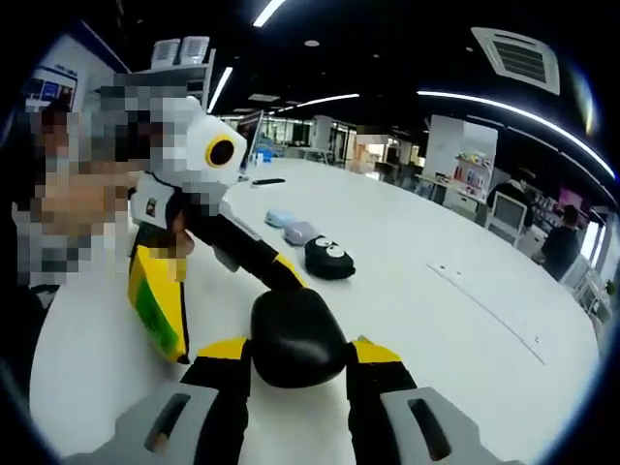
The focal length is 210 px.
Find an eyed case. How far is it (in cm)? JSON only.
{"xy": [329, 258], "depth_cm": 23.3}
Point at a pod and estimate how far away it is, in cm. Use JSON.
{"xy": [296, 337], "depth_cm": 9.7}
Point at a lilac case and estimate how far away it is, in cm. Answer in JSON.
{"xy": [300, 232], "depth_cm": 30.2}
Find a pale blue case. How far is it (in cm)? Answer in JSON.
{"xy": [280, 217], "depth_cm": 35.1}
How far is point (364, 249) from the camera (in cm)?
31.8
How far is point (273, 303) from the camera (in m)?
0.123
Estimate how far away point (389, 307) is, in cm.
20.5
